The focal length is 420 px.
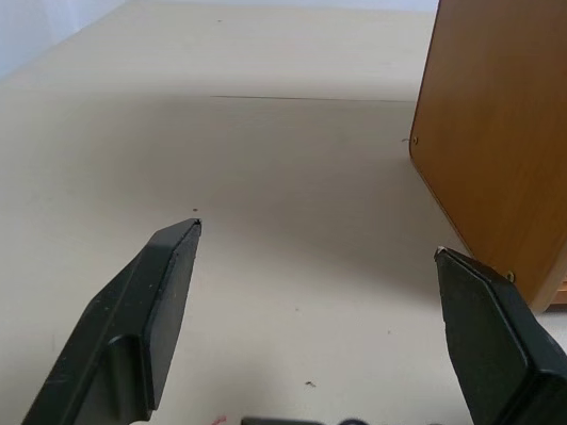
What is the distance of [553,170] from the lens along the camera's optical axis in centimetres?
15.1

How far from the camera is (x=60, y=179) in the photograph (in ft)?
0.83

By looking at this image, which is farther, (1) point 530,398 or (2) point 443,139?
(2) point 443,139

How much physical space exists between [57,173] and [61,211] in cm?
4.3

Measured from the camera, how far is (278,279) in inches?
7.62

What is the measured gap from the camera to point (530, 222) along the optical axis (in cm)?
16.5

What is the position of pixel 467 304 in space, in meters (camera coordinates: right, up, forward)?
(0.040, -0.020, 0.090)

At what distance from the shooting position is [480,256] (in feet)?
0.66

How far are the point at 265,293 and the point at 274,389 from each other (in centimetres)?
4.7

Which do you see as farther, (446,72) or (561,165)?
(446,72)

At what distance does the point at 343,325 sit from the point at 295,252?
0.05 metres

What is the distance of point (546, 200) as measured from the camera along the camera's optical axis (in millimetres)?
155

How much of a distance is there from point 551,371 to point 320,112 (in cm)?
29.5

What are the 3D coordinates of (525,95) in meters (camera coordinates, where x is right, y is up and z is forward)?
(0.098, 0.047, 0.166)

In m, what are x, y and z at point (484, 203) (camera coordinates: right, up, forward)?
(0.096, 0.004, 0.198)

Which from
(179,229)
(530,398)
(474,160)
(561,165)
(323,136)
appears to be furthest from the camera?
(323,136)

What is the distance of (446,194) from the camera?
9.38 inches

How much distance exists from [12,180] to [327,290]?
200mm

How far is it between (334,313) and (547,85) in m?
0.12

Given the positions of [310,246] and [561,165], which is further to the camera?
[310,246]

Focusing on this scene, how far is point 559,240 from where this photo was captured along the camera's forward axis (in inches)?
5.89

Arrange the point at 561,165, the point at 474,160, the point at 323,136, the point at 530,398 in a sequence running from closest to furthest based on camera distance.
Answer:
the point at 530,398 < the point at 561,165 < the point at 474,160 < the point at 323,136

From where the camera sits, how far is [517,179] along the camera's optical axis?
172 millimetres
